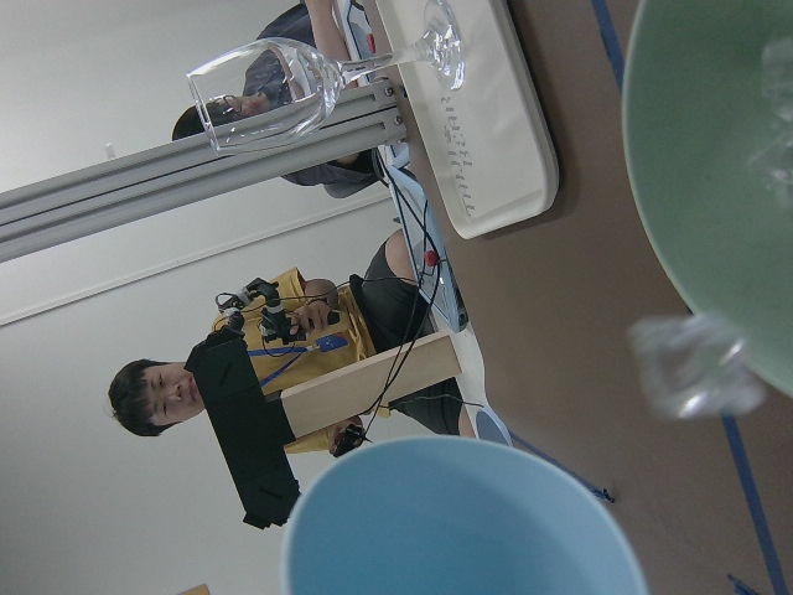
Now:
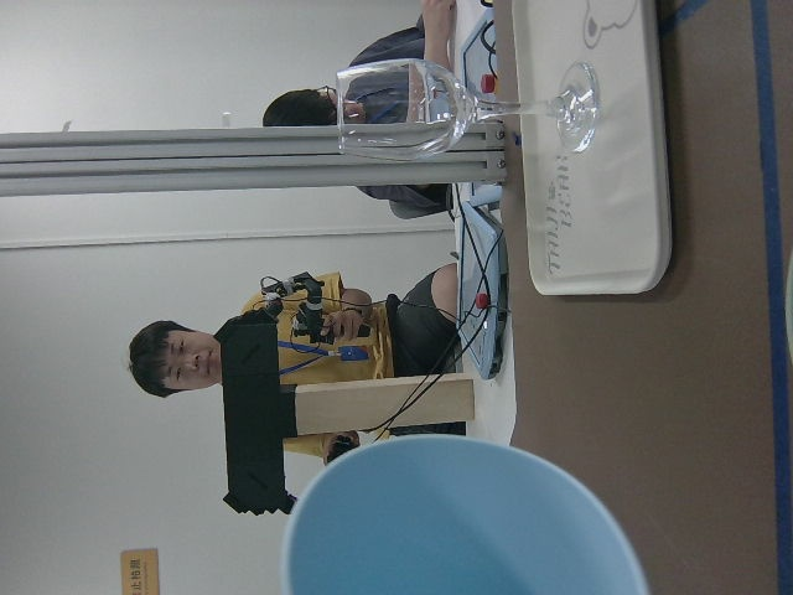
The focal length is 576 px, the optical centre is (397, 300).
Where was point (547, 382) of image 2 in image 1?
[498, 322]
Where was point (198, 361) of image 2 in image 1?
[181, 390]
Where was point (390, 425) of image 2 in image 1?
[383, 402]
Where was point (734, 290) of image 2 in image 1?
[619, 187]
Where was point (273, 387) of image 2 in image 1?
[257, 399]
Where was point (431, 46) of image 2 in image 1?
[317, 19]
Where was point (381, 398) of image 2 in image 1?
[365, 380]
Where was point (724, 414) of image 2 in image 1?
[644, 310]
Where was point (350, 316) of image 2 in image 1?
[315, 308]
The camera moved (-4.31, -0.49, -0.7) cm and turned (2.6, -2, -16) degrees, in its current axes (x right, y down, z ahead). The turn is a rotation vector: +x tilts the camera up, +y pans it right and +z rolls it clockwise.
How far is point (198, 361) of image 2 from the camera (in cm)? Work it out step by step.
Same point in image 1: (181, 390)
Lens distortion: small
With the camera's turn undone = (181, 390) rotated by (-2.6, 2, 16) degrees = (182, 355)
Shift in x = 182 - 198 = -16 px
Pixels from centre = 182 - 397 = -215 px
Depth = (focal length * move right - pixels from centre * move ahead) / shift = (576 * (-4.31) - (-215) * (-0.7)) / (-16) = (-2482.56 - 150.5) / (-16) = -2633.06 / (-16) = 164.6 cm
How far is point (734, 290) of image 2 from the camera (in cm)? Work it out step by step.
Same point in image 1: (619, 187)
Lens distortion: small
With the camera's turn undone = (619, 187) rotated by (-2.6, 2, 16) degrees = (660, 281)
Shift in x = 660 - 734 = -74 px
Pixels from centre = 660 - 397 = 263 px
Depth = (focal length * move right - pixels from centre * move ahead) / shift = (576 * (-4.31) - 263 * (-0.7)) / (-74) = (-2482.56 - (-184.1)) / (-74) = -2298.46 / (-74) = 31.1 cm
